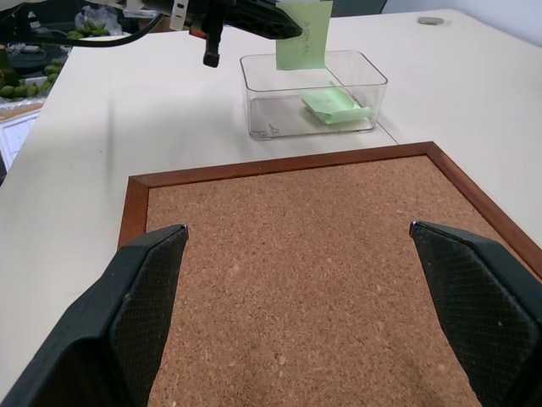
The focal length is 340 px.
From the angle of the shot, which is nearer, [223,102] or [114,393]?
[114,393]

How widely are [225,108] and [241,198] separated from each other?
0.567 feet

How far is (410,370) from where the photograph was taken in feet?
0.584

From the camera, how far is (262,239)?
24.6cm

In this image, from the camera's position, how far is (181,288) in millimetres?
215

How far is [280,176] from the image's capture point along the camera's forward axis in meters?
0.301

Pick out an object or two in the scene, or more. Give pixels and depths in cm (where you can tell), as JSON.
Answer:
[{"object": "shallow clear plastic box", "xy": [313, 93]}, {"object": "green note", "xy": [306, 34], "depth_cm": 33.2}]

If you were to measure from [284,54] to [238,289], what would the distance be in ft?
0.827

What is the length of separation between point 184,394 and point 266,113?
296 millimetres

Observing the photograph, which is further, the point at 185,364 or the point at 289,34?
the point at 289,34

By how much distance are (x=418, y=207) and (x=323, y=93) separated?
0.178m

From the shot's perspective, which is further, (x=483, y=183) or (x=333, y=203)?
(x=483, y=183)

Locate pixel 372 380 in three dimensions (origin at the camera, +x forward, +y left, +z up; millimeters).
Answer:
(174, -56, -94)

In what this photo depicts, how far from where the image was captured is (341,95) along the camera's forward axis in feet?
1.221

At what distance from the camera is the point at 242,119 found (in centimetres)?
38.8

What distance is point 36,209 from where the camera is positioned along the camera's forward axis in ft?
0.918

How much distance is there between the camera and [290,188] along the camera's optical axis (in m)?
0.288

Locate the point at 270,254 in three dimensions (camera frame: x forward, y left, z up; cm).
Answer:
(23.5, -0.3, -3.6)
